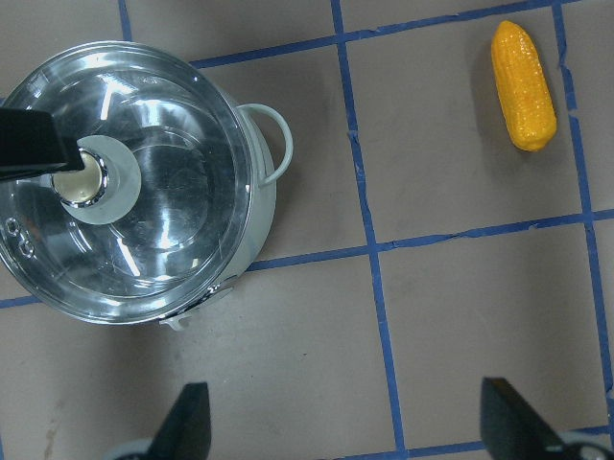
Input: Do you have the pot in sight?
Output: Yes.
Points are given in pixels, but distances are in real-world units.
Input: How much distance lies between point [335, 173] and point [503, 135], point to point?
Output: Around 18.9 centimetres.
